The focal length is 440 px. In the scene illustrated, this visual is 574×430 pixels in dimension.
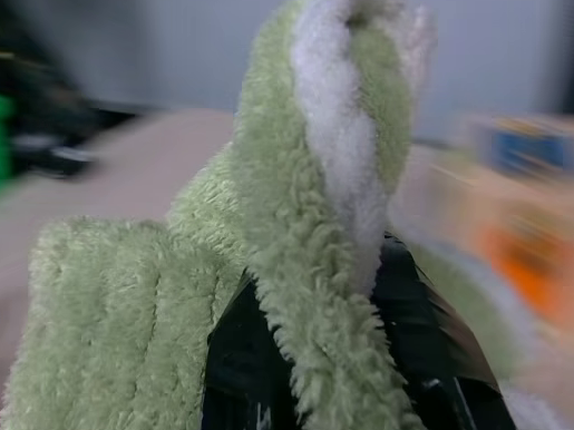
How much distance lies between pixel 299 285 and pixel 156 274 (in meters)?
0.038

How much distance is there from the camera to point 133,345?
78mm

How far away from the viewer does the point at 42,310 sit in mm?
83

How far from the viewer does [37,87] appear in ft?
2.658

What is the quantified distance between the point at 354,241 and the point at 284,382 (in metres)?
0.021

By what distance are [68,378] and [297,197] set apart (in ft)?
0.170

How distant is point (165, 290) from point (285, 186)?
1.40 inches

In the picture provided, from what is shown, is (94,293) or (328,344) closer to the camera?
(328,344)

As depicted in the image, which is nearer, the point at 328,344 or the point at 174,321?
the point at 328,344

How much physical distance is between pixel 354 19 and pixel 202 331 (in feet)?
0.212

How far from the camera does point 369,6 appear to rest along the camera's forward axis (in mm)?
84

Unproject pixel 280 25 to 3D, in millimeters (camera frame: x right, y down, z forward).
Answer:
(-1, -37, 85)

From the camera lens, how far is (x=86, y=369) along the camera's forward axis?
0.077 meters

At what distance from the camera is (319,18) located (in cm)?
7.8

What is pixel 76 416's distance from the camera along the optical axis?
7.3 centimetres

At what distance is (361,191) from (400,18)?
47 mm

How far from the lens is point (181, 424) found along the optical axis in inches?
2.76

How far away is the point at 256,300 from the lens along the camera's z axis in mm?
61

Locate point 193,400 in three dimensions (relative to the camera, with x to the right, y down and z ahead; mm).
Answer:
(-15, 30, 72)

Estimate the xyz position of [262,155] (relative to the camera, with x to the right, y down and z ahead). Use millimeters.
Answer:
(-4, -9, 69)
